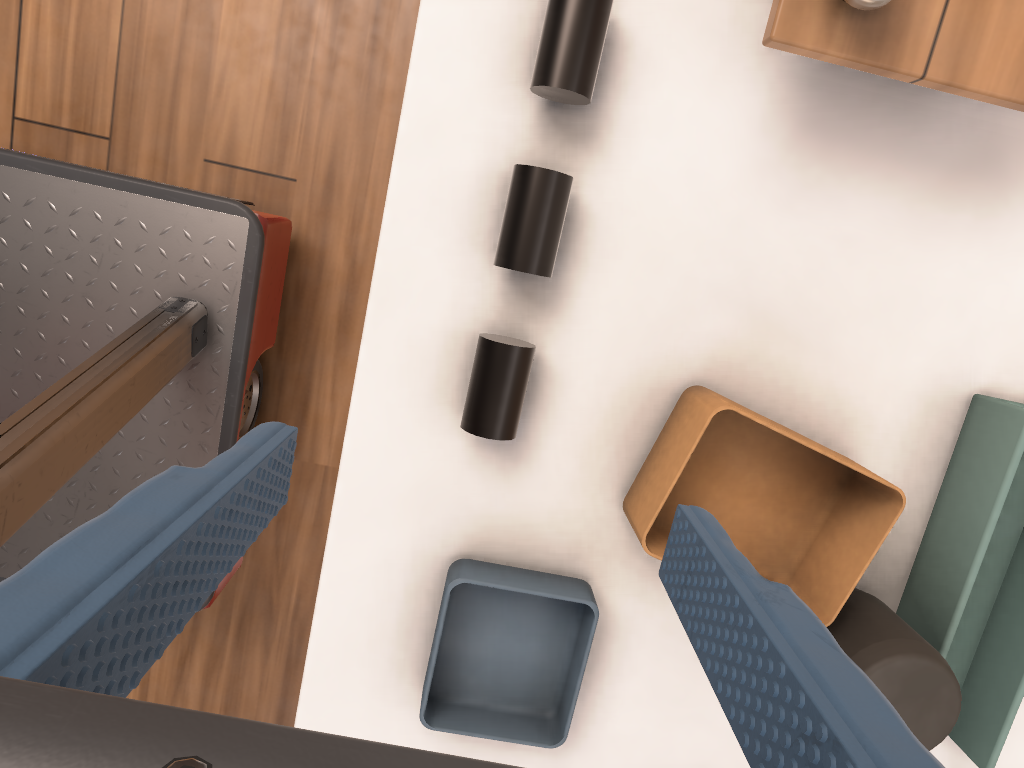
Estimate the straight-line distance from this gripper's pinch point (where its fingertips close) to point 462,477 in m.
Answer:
0.203

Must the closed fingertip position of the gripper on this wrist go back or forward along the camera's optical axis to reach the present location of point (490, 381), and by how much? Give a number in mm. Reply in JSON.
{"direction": "forward", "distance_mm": 156}

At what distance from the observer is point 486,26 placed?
1.168 feet

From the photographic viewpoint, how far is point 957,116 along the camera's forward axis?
37.6 cm

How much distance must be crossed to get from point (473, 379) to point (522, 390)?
0.089ft

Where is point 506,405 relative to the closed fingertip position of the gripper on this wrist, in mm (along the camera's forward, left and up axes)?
(159, -6, 24)

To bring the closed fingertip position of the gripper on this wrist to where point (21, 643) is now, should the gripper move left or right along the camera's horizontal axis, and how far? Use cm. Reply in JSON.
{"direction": "left", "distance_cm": 5.5}

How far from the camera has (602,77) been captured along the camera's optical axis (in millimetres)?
364

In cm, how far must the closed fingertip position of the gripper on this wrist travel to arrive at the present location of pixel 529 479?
20.5

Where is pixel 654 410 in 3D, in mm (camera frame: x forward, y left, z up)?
(402, -84, -16)

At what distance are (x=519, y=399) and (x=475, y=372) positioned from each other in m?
0.028

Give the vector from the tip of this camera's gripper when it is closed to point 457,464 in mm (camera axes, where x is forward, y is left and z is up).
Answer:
(199, 24, -12)

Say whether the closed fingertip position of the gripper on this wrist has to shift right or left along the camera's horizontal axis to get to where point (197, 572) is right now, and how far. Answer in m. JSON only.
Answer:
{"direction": "left", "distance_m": 0.054}

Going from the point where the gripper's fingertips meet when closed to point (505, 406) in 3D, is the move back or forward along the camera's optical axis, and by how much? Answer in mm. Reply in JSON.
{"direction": "forward", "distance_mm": 159}

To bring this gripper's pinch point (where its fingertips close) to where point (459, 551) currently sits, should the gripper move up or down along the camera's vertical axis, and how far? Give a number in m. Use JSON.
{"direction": "down", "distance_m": 0.066}

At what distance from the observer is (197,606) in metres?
0.141

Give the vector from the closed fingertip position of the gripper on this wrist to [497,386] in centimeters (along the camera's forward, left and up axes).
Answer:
(15.6, -0.1, 3.4)

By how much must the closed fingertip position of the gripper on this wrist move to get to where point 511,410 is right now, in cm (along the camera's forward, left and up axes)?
(16.2, -0.8, 2.1)

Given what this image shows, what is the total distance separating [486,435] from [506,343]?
50 millimetres

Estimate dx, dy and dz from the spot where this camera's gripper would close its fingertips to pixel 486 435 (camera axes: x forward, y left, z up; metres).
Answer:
(0.161, 0.005, 0.008)
